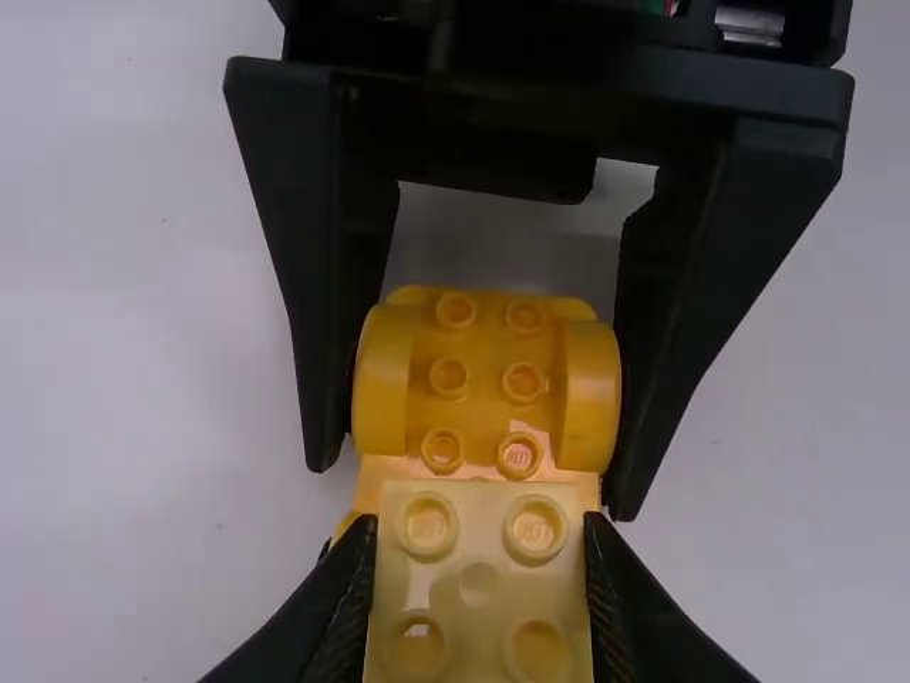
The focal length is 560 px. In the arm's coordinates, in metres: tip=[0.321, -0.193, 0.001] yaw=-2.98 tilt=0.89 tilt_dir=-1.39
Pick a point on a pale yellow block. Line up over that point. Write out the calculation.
Pale yellow block: at (478, 605)
Going straight down, the gripper lands at: (470, 548)
Gap right in the image ≈ 0.002 m
Gap up in the image ≈ -0.009 m
Image right, in the arm's axes = (cos(yaw), sin(yaw)) = (cos(-2.98), sin(-2.98)) = (-0.987, -0.161)
Image up, in the arm's axes = (-sin(yaw), cos(yaw)) = (0.161, -0.987)
Move = gap right * image right + gap up * image up = 0.002 * (-0.987, -0.161) + (-0.009) * (0.161, -0.987) = (-0.003, 0.009) m
Goal = tip + move = (0.321, -0.193) + (-0.003, 0.009) = (0.318, -0.184) m
Distance to move = sqrt((-0.003)^2 + 0.009^2) = 0.009 m
Lined up already (within 0.02 m)? 0.009 < 0.02, so yes
